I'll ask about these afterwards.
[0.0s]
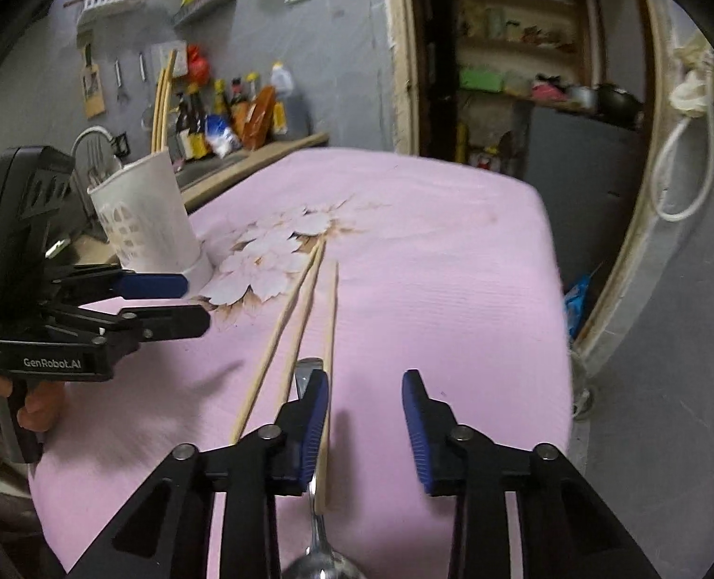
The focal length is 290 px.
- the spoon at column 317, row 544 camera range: 8.9 centimeters
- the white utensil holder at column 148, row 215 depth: 18.6 centimeters
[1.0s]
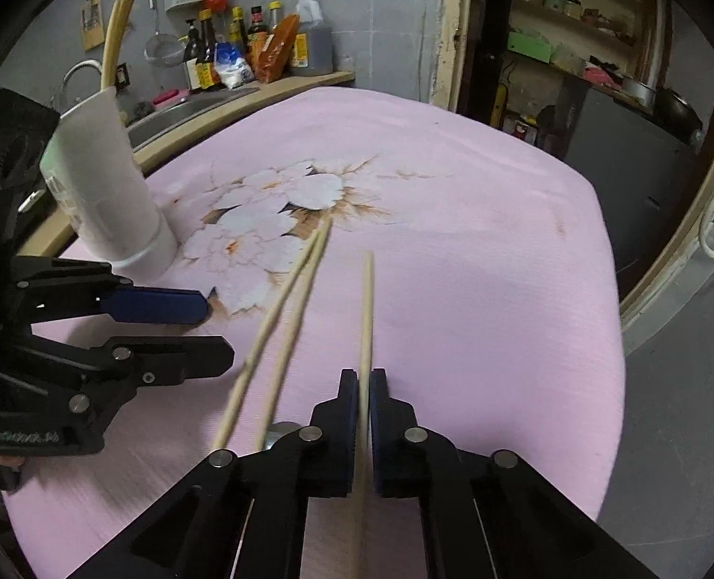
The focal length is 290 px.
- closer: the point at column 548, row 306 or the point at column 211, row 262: the point at column 548, row 306
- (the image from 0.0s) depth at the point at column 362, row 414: 14.0 centimeters
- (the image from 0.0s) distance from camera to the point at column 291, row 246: 27.3 centimeters
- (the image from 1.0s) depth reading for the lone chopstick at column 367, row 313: 14.5 centimeters
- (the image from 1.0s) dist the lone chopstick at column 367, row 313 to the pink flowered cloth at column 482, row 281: 6.9 centimeters
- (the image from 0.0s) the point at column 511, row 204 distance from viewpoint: 31.3 centimeters
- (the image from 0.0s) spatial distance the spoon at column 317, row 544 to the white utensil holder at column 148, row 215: 25.0 centimeters
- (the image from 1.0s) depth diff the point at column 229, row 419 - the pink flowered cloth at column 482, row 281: -4.3 centimeters
